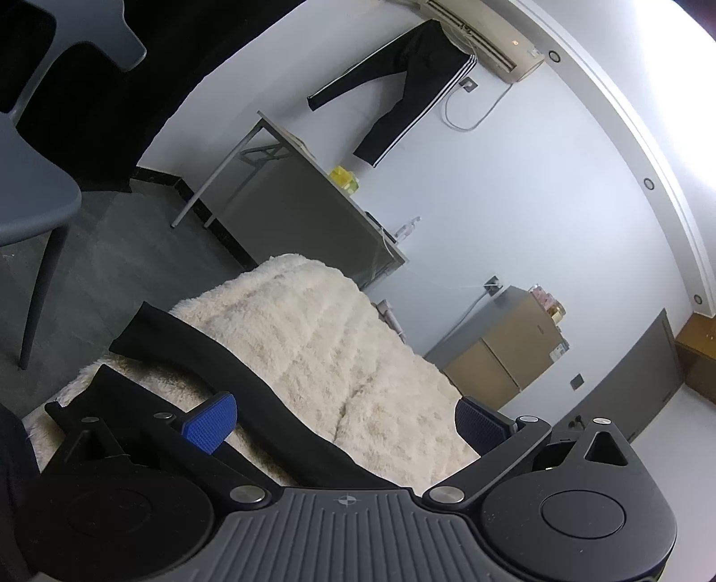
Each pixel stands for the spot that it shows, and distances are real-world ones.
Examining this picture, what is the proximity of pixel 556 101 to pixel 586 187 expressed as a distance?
1.931 ft

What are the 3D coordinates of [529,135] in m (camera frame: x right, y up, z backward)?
(1.100, 1.112, -1.562)

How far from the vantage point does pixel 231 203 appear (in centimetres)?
185.3

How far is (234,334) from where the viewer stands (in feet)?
1.255

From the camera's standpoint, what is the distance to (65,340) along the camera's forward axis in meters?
0.662

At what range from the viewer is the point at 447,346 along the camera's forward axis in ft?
5.759

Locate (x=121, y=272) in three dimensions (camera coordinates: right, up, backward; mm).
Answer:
(-826, 180, -1029)

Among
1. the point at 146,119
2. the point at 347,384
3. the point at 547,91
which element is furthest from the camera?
the point at 547,91

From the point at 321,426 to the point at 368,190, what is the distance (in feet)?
5.232

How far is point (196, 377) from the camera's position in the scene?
0.280 metres

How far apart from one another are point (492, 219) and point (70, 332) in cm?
198.4

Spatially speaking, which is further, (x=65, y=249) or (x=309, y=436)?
(x=65, y=249)

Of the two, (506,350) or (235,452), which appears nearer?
(235,452)

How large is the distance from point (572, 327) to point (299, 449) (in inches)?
82.19

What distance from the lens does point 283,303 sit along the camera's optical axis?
53.1cm

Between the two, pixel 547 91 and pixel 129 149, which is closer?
pixel 129 149

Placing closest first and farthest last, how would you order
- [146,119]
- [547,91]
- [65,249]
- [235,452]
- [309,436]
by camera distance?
[235,452] → [309,436] → [65,249] → [146,119] → [547,91]

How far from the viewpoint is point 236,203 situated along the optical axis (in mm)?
1851

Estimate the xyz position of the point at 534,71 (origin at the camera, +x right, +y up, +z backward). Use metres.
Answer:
(1.200, 1.592, -1.435)

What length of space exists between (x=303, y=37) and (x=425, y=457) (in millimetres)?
2120

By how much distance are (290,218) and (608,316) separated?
6.989ft

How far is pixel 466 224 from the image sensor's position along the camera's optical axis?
1.742m

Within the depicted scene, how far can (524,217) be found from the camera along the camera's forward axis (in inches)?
66.39
